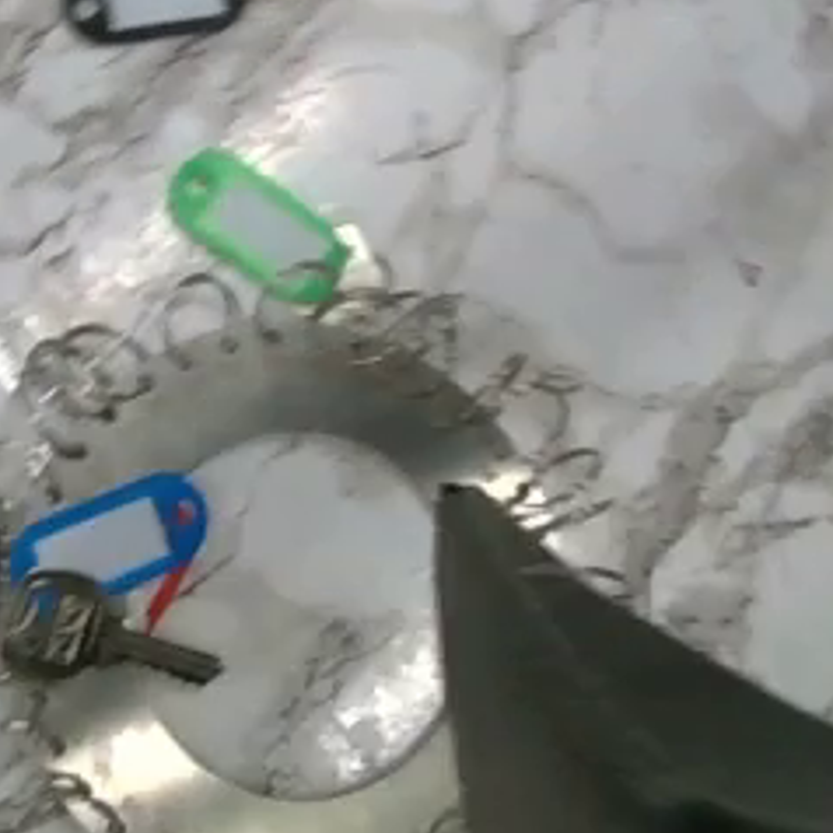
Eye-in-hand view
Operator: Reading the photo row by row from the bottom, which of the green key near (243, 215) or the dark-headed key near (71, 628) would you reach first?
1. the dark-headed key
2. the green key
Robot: 1
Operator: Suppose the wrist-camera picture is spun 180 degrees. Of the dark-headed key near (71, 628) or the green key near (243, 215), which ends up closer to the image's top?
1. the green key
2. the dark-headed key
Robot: 2
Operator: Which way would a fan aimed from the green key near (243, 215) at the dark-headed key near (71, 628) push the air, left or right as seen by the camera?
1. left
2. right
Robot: 1
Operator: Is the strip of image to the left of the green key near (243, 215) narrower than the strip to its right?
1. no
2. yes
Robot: 2
